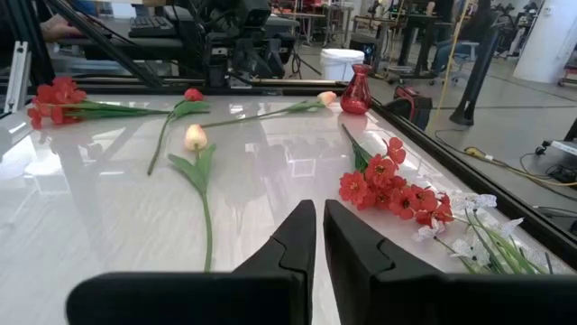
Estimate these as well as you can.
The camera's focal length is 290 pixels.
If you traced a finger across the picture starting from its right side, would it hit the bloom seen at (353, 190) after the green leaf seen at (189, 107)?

No

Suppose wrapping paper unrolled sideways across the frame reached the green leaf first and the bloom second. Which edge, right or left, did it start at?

Left

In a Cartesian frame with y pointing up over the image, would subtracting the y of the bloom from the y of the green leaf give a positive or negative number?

Positive

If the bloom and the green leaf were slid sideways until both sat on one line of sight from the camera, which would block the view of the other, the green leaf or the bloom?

The bloom

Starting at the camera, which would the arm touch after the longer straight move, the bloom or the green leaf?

The green leaf

